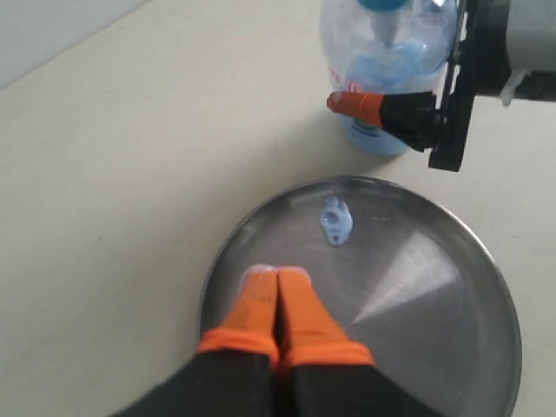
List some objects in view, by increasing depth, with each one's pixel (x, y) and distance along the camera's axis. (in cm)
1. clear plastic bottle: [378, 46], 26.6 cm
2. round gray metal tray: [410, 282], 37.6 cm
3. small light blue object: [335, 219], 40.0 cm

